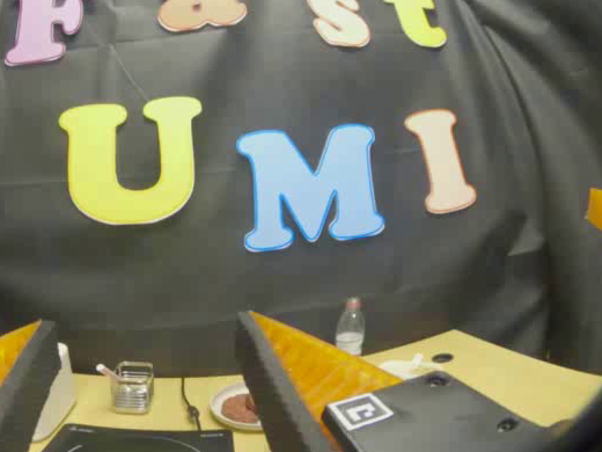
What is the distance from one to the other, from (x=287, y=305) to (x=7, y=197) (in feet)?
2.582

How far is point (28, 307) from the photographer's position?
0.726m

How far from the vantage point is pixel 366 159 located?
1.023m

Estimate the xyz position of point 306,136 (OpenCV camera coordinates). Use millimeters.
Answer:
(21, -265, 974)

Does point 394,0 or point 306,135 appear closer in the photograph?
point 306,135

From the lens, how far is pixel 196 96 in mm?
873

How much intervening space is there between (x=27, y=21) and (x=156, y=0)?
42.7 centimetres

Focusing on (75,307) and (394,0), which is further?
(394,0)

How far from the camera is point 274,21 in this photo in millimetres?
968

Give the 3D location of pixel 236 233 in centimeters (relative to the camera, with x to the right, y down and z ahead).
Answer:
(-15.8, 2.1, 90.8)

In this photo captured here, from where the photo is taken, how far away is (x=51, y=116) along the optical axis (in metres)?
0.740

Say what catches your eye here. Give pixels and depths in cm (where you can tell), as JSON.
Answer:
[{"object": "plate", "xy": [215, 407], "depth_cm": 71.2}, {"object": "small glass holder", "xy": [131, 385]}, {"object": "wooden worktop", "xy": [470, 363]}, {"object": "water bottle", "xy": [351, 327]}]

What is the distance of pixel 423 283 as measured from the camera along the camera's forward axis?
1.053 m

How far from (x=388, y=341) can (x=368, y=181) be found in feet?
1.673

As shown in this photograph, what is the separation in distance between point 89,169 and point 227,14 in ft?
2.141

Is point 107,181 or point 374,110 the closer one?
point 107,181

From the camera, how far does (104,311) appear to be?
800mm

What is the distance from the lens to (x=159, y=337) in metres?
0.851
